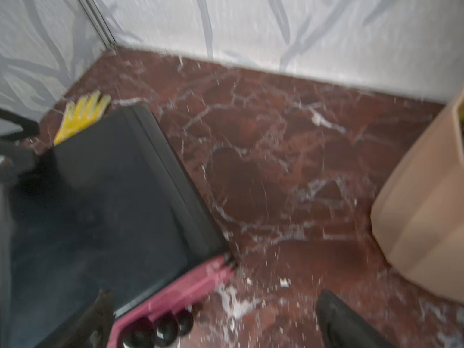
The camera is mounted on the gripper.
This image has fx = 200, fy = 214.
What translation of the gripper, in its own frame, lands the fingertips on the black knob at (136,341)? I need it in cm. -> Left by 5.9 centimetres, then down by 8.3 centimetres, then forward by 2.5 centimetres.
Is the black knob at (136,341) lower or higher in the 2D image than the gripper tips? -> Lower.
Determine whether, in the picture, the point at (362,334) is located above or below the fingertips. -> Below.
